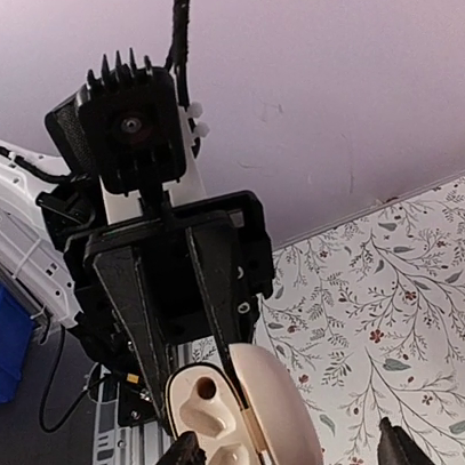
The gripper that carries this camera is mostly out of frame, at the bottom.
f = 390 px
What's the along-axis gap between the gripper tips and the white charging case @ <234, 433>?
0.011 metres
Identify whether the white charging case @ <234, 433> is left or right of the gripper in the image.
left
